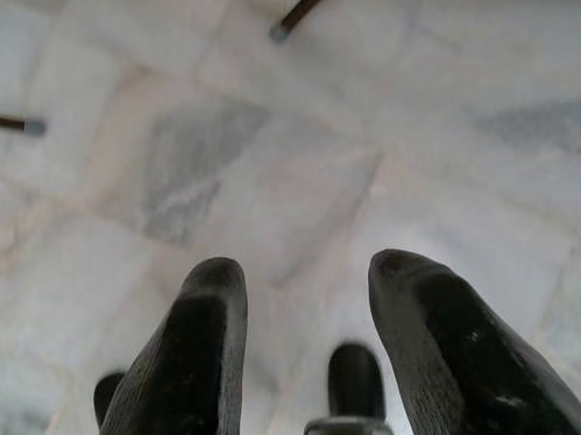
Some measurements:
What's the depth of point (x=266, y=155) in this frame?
711 millimeters
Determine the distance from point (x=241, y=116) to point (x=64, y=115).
312 millimeters
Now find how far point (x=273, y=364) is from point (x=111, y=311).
254 millimeters
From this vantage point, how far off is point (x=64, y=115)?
777 millimeters
